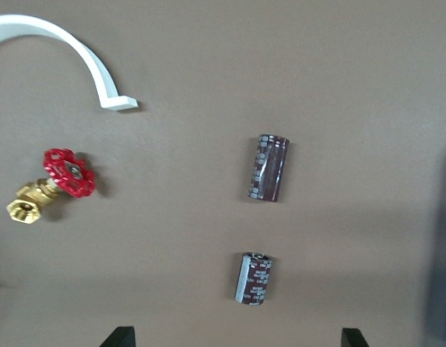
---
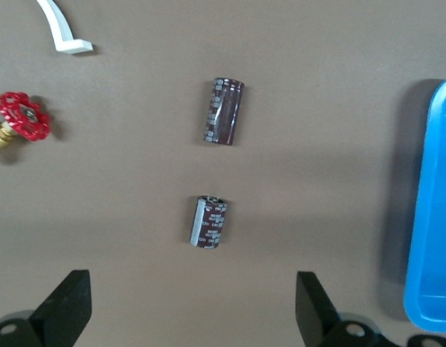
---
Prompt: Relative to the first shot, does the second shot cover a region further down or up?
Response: down

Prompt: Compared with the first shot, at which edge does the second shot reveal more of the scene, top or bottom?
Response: bottom

